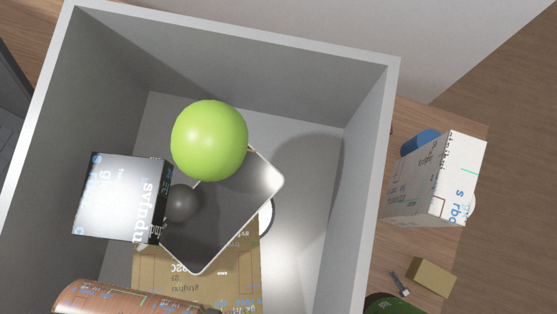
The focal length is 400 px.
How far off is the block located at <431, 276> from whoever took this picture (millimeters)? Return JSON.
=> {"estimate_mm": 491}
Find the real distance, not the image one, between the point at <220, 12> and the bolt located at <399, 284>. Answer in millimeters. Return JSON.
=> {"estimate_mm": 667}
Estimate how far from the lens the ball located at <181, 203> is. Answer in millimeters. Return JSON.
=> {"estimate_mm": 392}
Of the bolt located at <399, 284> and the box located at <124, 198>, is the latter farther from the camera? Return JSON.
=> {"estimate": false}
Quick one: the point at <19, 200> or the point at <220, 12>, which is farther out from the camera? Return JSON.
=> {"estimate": "point at <220, 12>"}
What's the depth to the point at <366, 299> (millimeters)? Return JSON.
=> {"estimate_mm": 508}
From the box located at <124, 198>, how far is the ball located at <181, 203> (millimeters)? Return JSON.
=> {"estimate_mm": 54}
